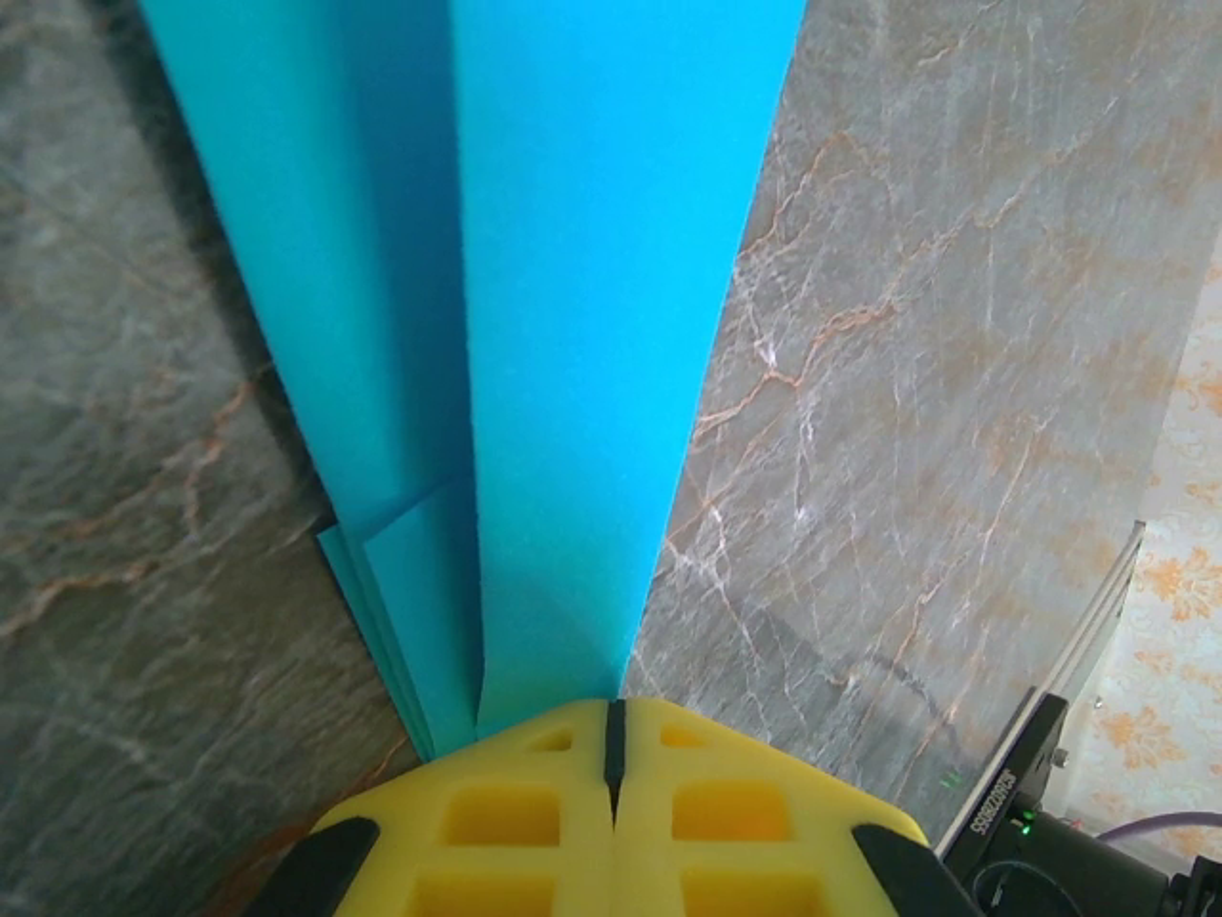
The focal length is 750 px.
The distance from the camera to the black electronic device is 320mm.
